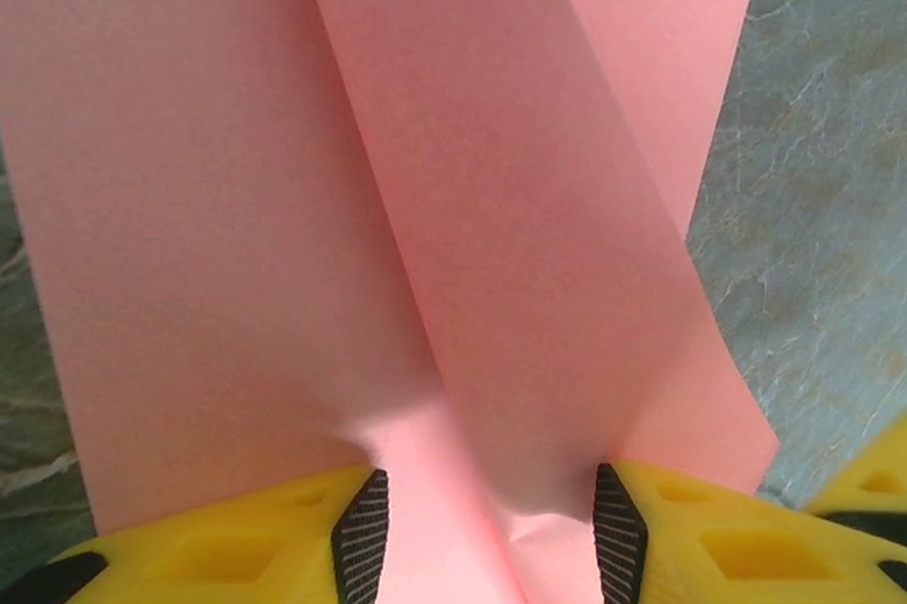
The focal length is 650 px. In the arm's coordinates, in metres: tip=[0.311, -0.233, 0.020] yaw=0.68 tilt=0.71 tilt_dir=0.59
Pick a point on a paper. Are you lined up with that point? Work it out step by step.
Paper: pixel (208, 184)
Where the gripper would land, going straight down: (450, 455)
Offset right in the image ≈ -0.025 m
Offset up in the image ≈ 0.052 m
Image right, in the arm's axes = (cos(yaw), sin(yaw)) = (cos(0.68), sin(0.68)) = (0.778, 0.629)
Image up, in the arm's axes = (-sin(yaw), cos(yaw)) = (-0.629, 0.778)
Move = offset right × image right + offset up × image up = -0.025 × (0.778, 0.629) + 0.052 × (-0.629, 0.778) = (-0.052, 0.025) m
Goal = tip + move = (0.311, -0.233) + (-0.052, 0.025) = (0.259, -0.208) m
Distance to move = √((-0.052)² + 0.025²) = 0.058 m
Lined up (within 0.02 m)? 0.058 ≥ 0.02, so no
